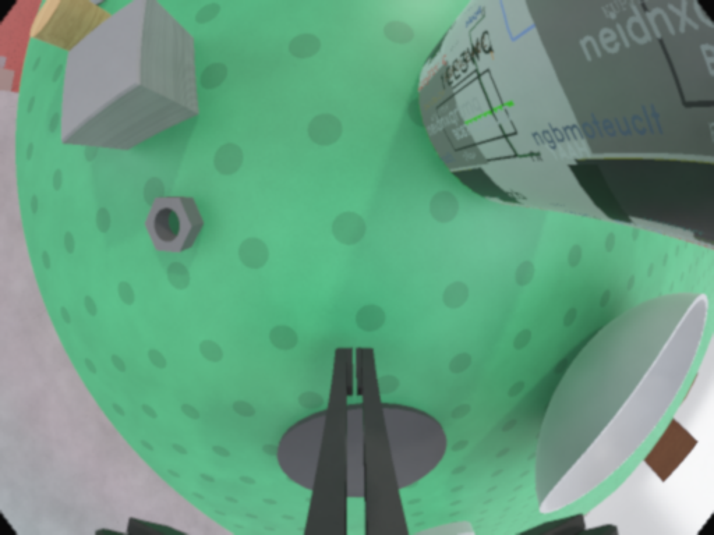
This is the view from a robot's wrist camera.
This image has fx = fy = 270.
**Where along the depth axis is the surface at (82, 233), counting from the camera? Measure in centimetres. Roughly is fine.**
8 cm, roughly.

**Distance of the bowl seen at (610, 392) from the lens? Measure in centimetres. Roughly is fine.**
Somewhere near 7 cm.

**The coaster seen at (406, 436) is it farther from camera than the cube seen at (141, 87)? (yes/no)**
yes

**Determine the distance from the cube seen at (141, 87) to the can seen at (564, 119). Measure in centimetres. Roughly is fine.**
Best guess: 9 cm.

